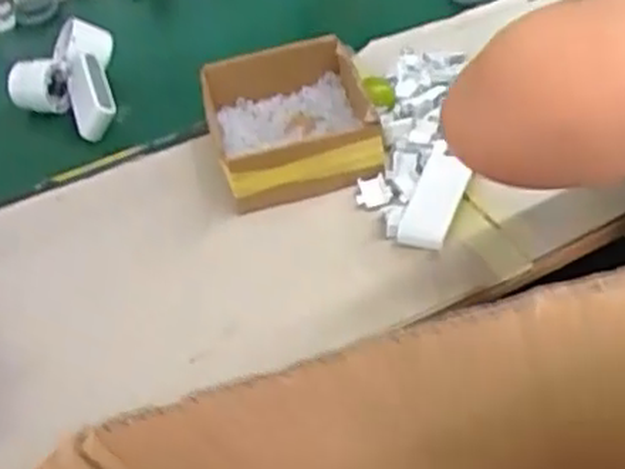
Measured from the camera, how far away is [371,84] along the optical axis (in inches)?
30.24

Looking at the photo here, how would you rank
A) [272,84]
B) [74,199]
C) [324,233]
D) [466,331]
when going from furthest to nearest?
[272,84], [74,199], [324,233], [466,331]

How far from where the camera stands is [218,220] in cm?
69.6

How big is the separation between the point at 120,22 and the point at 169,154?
1.651ft

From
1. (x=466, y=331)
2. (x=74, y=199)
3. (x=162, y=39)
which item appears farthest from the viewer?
(x=162, y=39)

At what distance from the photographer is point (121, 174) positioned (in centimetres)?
79.7

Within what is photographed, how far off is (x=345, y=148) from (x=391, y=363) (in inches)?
15.19

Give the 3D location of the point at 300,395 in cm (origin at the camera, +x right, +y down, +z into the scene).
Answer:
(-0.5, 6.7, 33.6)

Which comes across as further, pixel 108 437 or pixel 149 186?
pixel 149 186

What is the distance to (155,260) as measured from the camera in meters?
0.684

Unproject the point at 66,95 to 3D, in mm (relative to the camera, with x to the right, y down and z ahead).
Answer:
(-280, -157, 932)

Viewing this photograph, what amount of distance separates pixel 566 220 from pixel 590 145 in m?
0.199

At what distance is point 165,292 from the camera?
0.635m

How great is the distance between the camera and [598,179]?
1.562 ft

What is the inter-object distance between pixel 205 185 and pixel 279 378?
1.428 feet

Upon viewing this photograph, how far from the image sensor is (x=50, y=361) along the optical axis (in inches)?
24.15

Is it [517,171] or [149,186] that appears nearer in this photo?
[517,171]

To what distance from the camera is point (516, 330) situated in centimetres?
31.4

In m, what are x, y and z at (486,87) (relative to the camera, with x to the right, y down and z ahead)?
(0.105, -0.089, 0.485)

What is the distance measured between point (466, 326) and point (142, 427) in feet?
0.462

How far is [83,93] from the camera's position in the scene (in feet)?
3.023

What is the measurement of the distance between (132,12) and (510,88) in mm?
893

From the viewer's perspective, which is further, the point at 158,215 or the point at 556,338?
the point at 158,215
